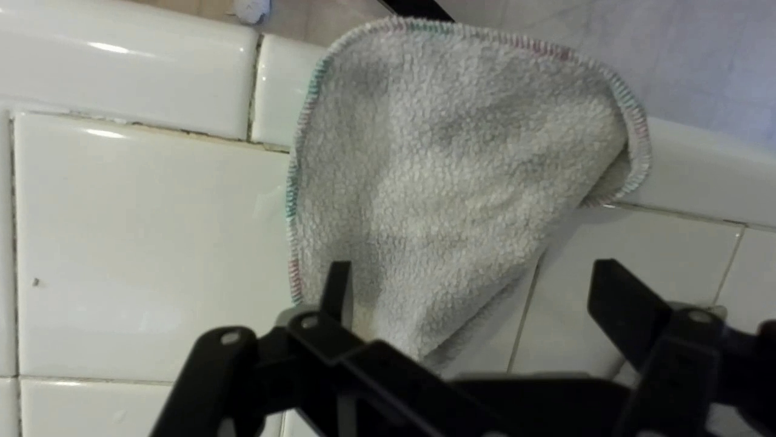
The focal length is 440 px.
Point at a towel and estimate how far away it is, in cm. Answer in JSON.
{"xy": [460, 163], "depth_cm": 17.9}
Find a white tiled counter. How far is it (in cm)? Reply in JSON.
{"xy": [145, 255], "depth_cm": 18.2}
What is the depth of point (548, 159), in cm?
17.8
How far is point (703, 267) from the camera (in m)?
0.236
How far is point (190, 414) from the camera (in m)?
0.084
